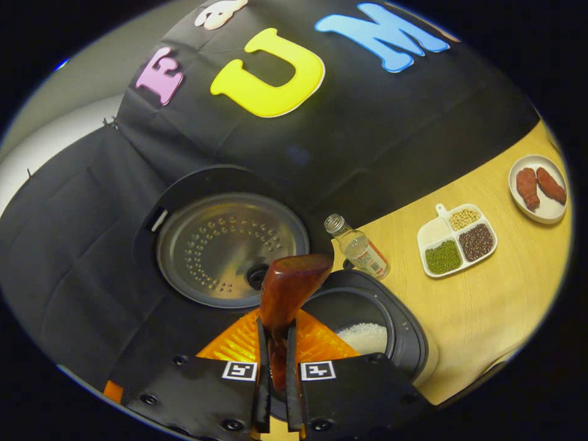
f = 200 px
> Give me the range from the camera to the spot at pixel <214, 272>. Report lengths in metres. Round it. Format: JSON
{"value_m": 0.24}
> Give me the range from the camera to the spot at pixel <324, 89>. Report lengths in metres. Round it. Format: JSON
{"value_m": 0.43}
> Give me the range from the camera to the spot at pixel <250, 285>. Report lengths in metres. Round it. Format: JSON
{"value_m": 0.27}
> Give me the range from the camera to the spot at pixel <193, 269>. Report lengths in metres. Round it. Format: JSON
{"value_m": 0.22}
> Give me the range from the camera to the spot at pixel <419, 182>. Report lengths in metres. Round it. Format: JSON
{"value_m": 0.51}
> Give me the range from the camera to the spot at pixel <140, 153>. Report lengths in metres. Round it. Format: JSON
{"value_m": 0.75}
